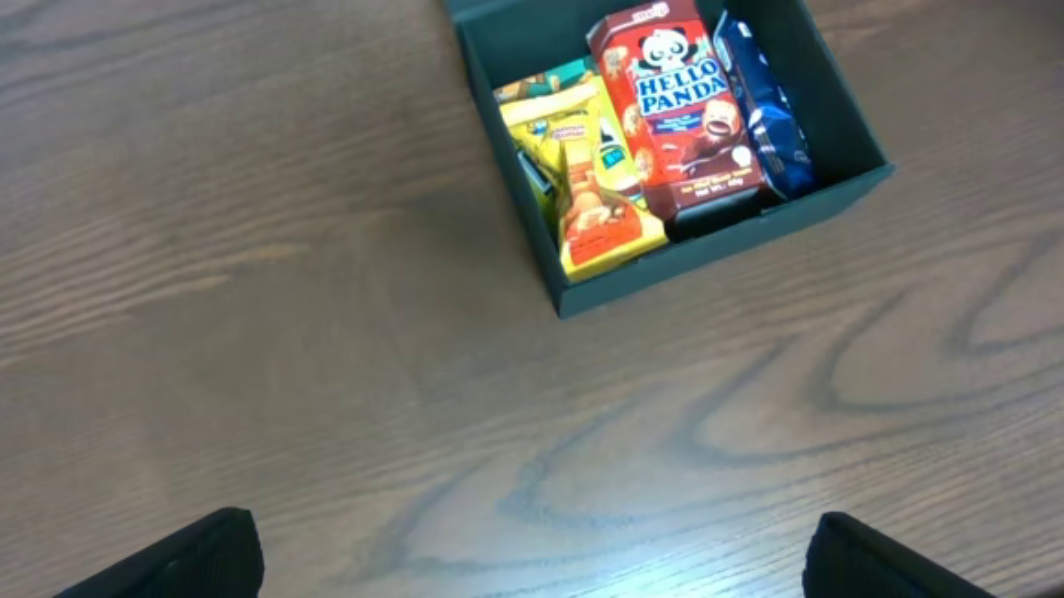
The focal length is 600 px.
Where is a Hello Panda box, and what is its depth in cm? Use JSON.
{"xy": [652, 44], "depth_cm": 38.3}
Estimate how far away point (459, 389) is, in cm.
39.9
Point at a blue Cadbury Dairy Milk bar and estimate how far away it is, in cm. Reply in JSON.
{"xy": [776, 136], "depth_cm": 38.0}
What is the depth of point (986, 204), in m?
0.40
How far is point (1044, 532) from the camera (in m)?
0.37
